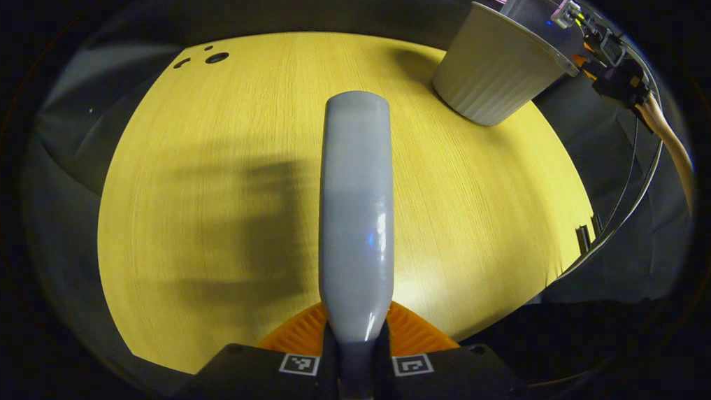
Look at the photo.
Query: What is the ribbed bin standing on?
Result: The ribbed bin is standing on the yellow wood-grain tabletop.
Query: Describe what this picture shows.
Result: A gripper with orange fingers holds up a long, smooth grey object over a yellow wood-grain table, with a pale ribbed bin and some wiring at the upper right and dark material around the table.
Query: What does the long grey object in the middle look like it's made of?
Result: It looks like it's made of smooth, shiny plastic.
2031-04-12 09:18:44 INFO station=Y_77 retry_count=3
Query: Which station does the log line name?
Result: The log line names station Y_77.
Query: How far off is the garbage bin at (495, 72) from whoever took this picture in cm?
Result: Close to 24.0 cm.
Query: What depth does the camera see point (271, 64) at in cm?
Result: I'd say 34.1 cm.
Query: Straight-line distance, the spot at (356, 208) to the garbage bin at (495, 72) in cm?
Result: That's roughly 34.1 cm.
